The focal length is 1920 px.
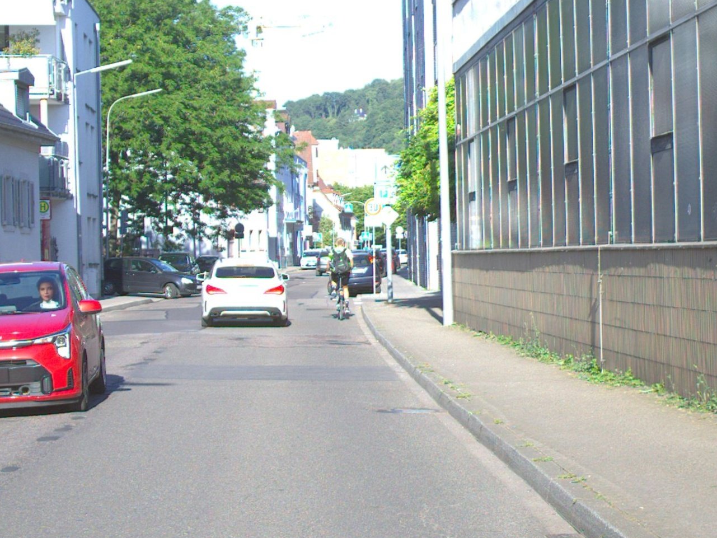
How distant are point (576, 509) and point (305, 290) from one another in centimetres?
2769

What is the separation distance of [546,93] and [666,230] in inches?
323

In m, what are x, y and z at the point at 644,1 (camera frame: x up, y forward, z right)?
(2.63, 18.94, 2.83)

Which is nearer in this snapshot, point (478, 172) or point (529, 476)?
point (529, 476)

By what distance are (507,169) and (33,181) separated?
23259 millimetres

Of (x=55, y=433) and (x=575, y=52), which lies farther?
(x=575, y=52)

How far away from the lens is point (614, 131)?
69.0 ft

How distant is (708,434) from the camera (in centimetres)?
1409

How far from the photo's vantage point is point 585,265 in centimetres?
2216

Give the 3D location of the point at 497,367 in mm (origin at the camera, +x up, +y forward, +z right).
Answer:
(-1217, 23847, 1731)

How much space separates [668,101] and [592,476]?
6.75m

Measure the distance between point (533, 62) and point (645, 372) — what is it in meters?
9.16

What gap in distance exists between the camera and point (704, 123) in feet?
53.3

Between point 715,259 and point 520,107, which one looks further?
point 520,107

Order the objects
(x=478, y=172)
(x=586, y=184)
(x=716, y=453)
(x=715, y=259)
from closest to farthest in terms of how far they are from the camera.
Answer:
1. (x=716, y=453)
2. (x=715, y=259)
3. (x=586, y=184)
4. (x=478, y=172)

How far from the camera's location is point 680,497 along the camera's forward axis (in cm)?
1084

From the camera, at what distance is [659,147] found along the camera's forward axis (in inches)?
724

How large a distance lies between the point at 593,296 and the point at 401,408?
3033 millimetres

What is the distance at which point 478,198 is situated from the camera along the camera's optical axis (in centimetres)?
3395

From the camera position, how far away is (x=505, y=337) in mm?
29544

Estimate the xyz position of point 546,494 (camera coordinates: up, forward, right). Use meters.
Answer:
(-1.44, 12.31, 1.21)

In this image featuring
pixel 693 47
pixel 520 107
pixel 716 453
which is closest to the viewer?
pixel 716 453

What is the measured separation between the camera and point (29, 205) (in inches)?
1979
